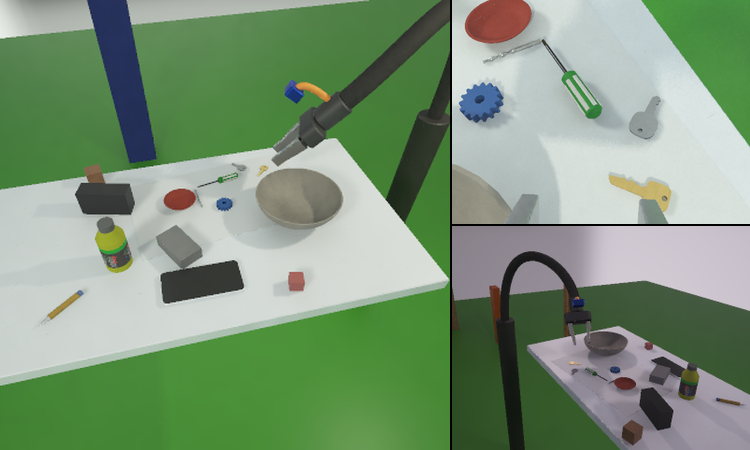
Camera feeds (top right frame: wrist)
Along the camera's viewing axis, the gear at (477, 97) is 0.246 m out.
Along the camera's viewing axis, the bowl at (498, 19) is 0.302 m out.
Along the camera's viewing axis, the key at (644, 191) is 0.206 m out.
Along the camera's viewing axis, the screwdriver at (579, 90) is 0.236 m out.
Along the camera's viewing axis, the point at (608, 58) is 0.273 m out.
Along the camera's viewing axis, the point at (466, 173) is 0.163 m out.
